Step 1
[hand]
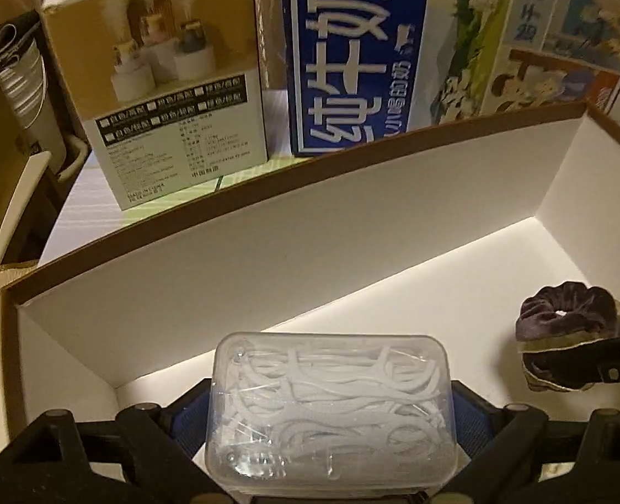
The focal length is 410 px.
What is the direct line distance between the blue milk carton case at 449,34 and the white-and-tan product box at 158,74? approximately 197 millimetres
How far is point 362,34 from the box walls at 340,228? approximately 145 millimetres
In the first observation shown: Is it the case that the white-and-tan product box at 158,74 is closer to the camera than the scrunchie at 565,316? no
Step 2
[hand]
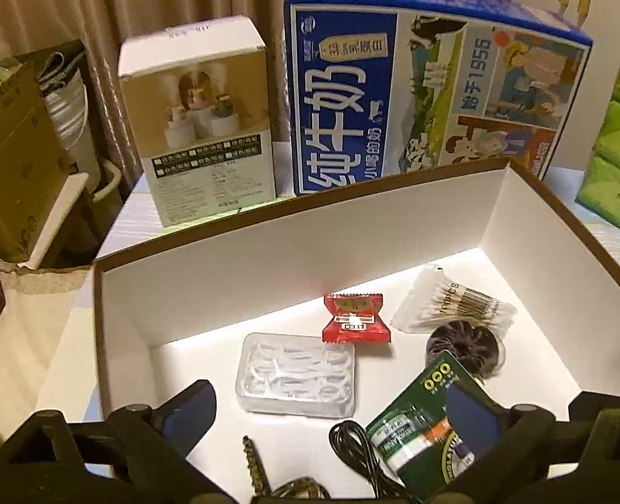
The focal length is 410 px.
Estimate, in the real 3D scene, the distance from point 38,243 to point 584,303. approximately 1136 millimetres
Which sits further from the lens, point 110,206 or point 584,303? point 110,206
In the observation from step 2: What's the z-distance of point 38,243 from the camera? approximately 913 millimetres
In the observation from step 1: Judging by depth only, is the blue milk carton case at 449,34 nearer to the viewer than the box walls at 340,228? no
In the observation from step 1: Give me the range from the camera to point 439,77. approximately 273 millimetres
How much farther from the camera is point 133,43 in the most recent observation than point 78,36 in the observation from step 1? 147 millimetres
